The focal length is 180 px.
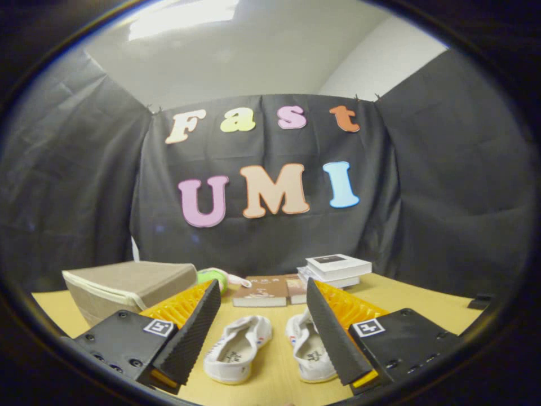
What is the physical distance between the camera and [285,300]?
1.593 ft

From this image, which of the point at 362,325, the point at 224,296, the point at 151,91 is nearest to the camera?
the point at 362,325

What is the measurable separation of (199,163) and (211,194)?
25.8cm

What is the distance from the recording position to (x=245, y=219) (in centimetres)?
104.9

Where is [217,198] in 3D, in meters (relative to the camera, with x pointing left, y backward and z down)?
(0.317, -1.072, -0.031)

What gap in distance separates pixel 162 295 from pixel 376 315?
309mm

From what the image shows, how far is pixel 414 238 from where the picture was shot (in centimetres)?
86.6

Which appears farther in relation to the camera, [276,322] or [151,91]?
[151,91]

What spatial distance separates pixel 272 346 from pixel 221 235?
32.73 inches

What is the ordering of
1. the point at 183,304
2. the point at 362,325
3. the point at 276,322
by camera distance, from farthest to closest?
the point at 276,322 → the point at 183,304 → the point at 362,325

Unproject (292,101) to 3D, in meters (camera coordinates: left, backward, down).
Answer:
(-0.166, -1.214, -0.900)

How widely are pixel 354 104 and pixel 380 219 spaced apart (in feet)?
3.53

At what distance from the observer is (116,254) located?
80.1 centimetres

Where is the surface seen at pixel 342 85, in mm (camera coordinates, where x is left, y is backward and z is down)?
(-829, -1602, -1578)

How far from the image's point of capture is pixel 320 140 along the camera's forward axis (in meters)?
1.13

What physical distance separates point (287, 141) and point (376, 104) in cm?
92.0

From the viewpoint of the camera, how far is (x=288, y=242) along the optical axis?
102.6cm

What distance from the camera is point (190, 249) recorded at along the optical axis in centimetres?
101.7

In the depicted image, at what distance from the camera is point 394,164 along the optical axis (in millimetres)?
1050

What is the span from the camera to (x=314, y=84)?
1.96m

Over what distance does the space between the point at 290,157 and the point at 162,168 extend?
866 mm

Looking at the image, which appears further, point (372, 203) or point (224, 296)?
point (372, 203)
